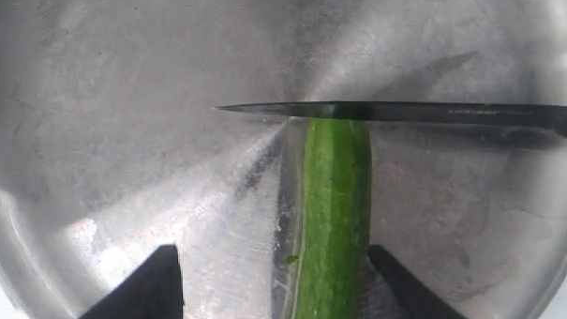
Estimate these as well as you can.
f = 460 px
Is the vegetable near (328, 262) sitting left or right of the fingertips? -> right
